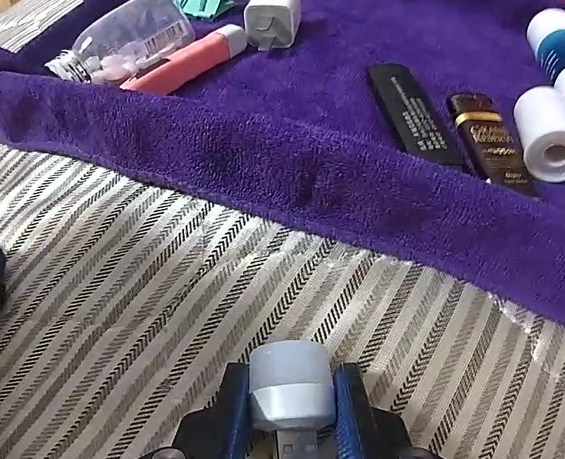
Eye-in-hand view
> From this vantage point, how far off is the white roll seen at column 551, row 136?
The camera is 5.7 in from the white roll seen at column 551, row 136.
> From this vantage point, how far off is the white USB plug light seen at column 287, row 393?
The camera is 4.0 in from the white USB plug light seen at column 287, row 393.
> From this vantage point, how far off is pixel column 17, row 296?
The camera is 5.7 in from pixel column 17, row 296.
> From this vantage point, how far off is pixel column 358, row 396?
The camera is 3.8 in from pixel column 358, row 396.
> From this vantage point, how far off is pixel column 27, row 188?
The camera is 7.0 in from pixel column 27, row 188.
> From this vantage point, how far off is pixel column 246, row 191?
The camera is 6.0 in from pixel column 246, row 191.
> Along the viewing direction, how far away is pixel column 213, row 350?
The depth is 5.1 in.
